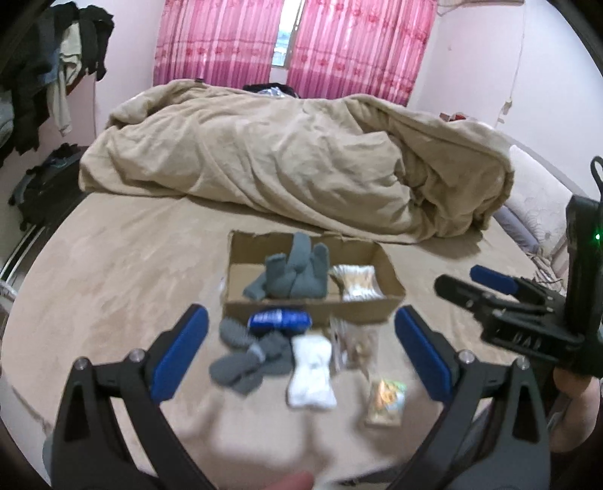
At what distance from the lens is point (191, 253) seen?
36.6 cm

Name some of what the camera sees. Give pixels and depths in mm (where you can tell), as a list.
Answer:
- crumpled beige duvet [293,158]: 444 mm
- small orange packet [386,401]: 225 mm
- white sock [311,371]: 235 mm
- cardboard box [392,292]
- blue packet [278,320]: 250 mm
- clear bag [358,347]

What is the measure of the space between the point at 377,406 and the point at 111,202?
2.123 ft

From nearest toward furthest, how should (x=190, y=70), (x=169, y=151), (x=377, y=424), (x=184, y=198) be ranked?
1. (x=377, y=424)
2. (x=169, y=151)
3. (x=184, y=198)
4. (x=190, y=70)

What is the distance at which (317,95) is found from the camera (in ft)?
7.421

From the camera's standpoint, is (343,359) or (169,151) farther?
(169,151)

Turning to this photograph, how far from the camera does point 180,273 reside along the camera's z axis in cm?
32.9

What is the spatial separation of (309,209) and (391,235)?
8.50 inches

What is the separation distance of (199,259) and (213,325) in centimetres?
12.6

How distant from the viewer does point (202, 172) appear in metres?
0.432

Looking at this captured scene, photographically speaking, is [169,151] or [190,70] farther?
[190,70]

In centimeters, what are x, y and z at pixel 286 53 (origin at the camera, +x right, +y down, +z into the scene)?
(-14.4, -216.2, 195.9)

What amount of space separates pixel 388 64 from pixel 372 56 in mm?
222

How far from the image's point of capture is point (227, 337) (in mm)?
250

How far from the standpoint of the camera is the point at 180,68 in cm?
175.7

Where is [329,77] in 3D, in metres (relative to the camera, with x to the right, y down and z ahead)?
(0.343, -1.884, 2.114)

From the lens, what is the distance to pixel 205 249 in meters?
0.382

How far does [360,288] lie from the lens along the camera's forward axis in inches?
13.34
